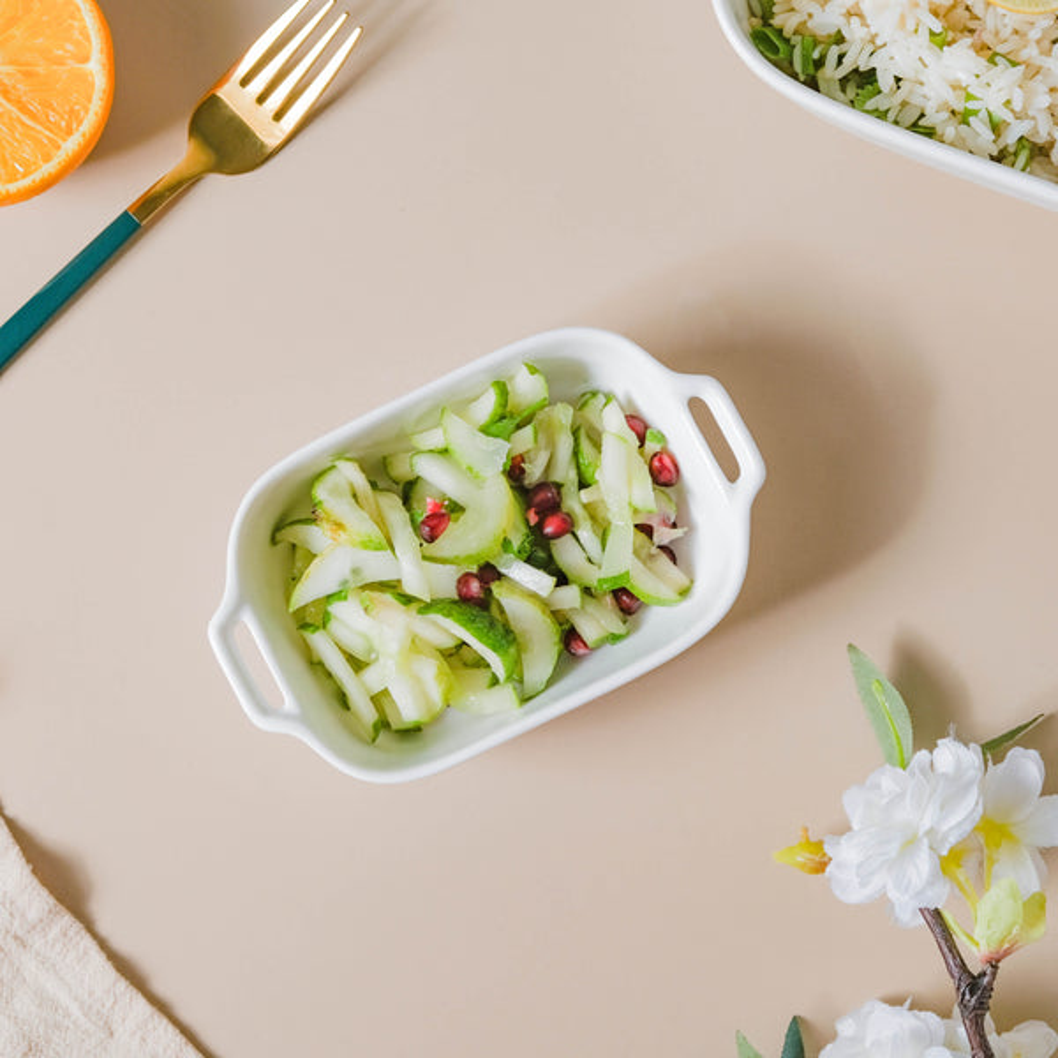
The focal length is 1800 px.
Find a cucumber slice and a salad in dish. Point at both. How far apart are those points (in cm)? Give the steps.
Cucumber slice: pixel (531, 633), depth ≈ 54.4 cm
Salad in dish: pixel (482, 551), depth ≈ 53.7 cm
Offset across the image ≈ 2.9 cm
Depth offset = 54.4 - 53.7 = 0.7 cm
Total distance = √(offset across the image² + depth offset²) = √(2.9² + 0.7²) = 3.0 cm
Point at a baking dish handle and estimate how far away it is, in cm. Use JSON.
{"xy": [240, 665], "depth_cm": 53.1}
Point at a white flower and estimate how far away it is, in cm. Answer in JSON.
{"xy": [907, 829], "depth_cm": 52.4}
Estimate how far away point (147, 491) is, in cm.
57.8
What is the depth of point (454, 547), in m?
0.536
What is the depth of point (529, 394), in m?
0.540
